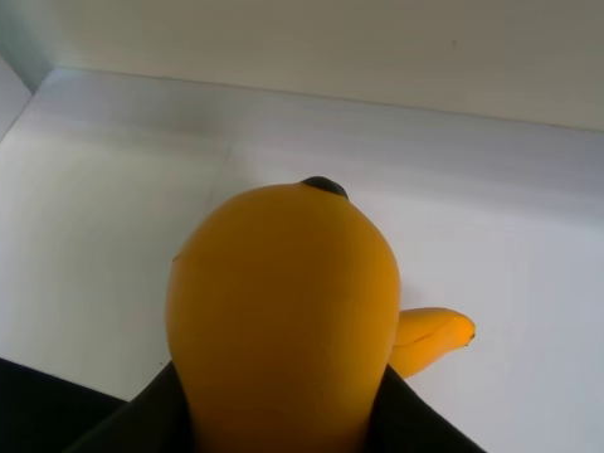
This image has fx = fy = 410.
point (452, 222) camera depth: 212 millimeters
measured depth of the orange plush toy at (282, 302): 73 millimeters
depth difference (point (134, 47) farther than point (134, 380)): 75 millimeters
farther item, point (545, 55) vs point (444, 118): Point (444, 118)
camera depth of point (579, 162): 226 millimeters
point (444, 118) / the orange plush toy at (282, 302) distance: 204 millimeters
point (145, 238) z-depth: 215 millimeters
